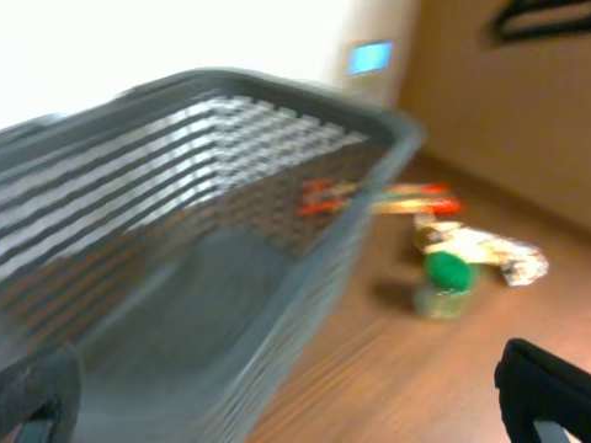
Work out how far the surface at (469, 204) is from the camera's viewpoint. Answer in cm.
85.0 centimeters
Between the surface at (223, 59) and the surface at (515, 223), which is further from where the shot was taken?
The surface at (515, 223)
How far off is the surface at (383, 261) from whoever took this picture? Answer in cm.
68.0 centimeters
whats closer to the camera the surface at (360, 151) or the surface at (281, 224)
The surface at (360, 151)
